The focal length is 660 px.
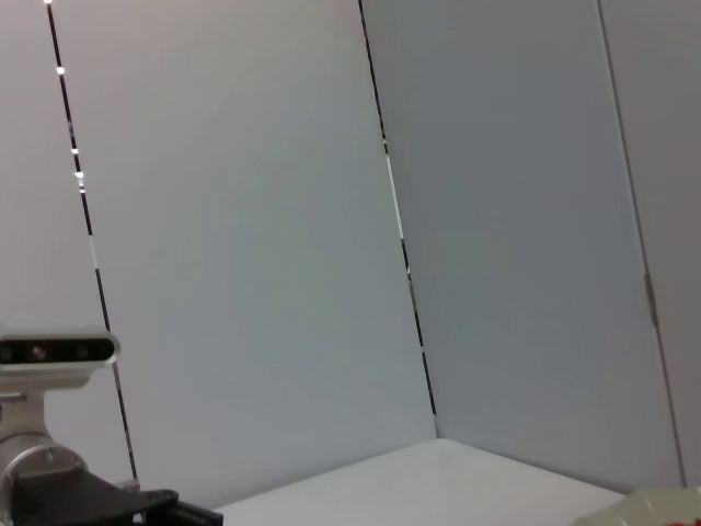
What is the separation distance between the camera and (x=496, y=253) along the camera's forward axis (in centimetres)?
75.4

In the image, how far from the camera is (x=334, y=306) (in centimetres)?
89.5

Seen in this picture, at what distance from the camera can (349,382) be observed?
2.944 ft

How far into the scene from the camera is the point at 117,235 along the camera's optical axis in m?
0.806

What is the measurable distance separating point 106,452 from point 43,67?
459mm

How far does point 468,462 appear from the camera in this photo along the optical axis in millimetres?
805

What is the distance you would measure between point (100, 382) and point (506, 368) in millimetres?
480

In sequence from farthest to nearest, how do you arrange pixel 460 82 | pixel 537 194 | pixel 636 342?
pixel 460 82
pixel 537 194
pixel 636 342

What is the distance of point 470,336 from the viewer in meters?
0.829

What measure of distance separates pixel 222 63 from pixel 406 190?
29.1cm

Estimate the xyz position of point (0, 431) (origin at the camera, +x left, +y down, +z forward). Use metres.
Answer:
(0.207, 0.097, 0.389)

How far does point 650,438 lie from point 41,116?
736 mm

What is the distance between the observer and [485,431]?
2.733 feet

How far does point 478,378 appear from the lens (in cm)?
82.9

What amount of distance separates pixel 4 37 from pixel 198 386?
46.8 cm

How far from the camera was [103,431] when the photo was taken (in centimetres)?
79.2

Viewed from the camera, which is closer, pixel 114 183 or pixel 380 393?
pixel 114 183

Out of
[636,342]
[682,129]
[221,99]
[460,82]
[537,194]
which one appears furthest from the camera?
[221,99]

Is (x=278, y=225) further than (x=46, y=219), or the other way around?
(x=278, y=225)

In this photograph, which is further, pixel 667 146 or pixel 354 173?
pixel 354 173

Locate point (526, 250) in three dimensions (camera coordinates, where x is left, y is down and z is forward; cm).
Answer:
(-18.0, -1.5, 70.9)

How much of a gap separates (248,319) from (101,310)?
0.175 m

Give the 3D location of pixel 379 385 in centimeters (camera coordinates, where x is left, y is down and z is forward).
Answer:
(-3.0, 16.6, 91.2)
